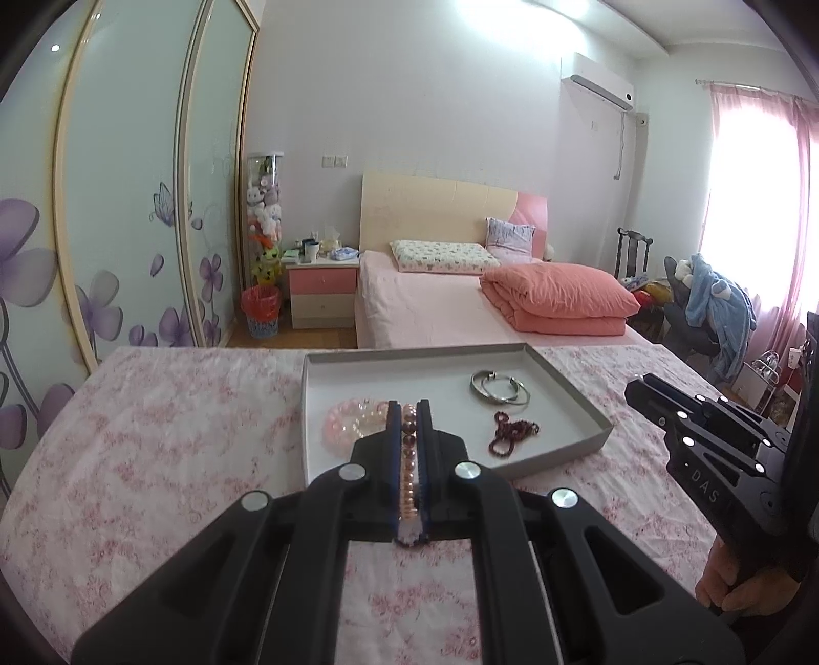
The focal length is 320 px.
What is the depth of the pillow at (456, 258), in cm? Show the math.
Real size ≈ 67.6 cm
Opposite edges: (393, 255), (498, 260)
Size in the image = √((498 - 393)² + (260 - 255)²) = 105 px
Depth = focal length · real size / size in the image = 320 · 67.6 / 105 = 206.0 cm
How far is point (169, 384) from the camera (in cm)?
33.3
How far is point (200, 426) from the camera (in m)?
0.28
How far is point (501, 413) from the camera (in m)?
0.35
